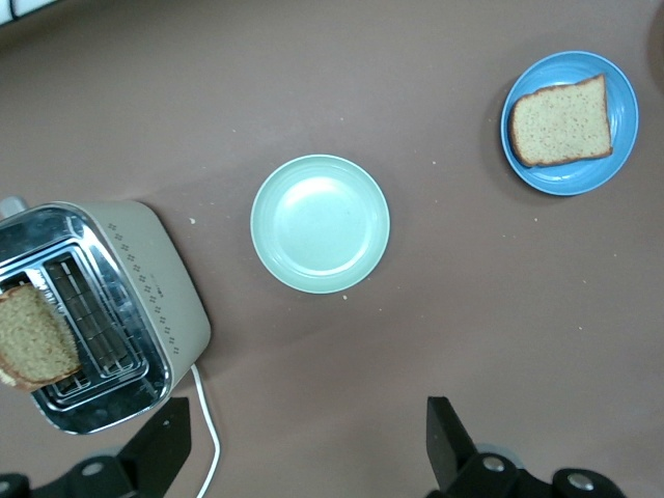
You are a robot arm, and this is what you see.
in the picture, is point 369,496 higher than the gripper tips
No.
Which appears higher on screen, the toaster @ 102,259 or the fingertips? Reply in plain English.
The toaster @ 102,259 is higher in the picture.
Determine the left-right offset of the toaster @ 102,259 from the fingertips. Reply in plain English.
To line the gripper up with the toaster @ 102,259, it needs to move 23.4 cm to the left.
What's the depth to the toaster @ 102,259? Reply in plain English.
The range from the camera to the toaster @ 102,259 is 41.8 cm.
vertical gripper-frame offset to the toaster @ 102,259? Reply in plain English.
In the gripper's frame, the toaster @ 102,259 sits relative to its pointing line, up or down, at 3.3 cm up.
